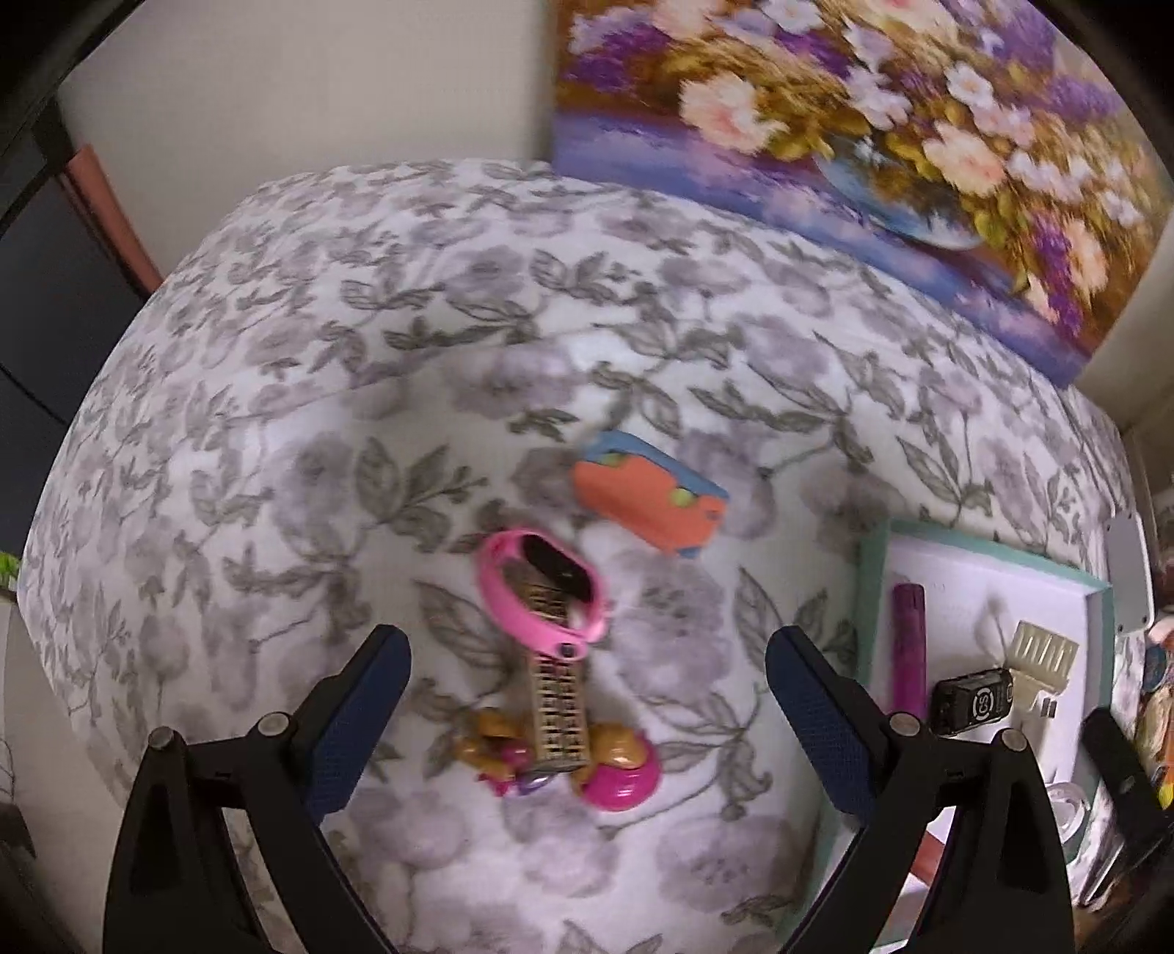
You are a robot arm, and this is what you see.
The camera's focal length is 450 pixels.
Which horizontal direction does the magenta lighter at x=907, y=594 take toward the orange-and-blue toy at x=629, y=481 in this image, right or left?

left

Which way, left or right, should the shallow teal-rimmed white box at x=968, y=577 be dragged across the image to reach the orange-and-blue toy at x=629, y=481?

left

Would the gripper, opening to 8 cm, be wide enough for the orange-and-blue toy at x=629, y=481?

yep

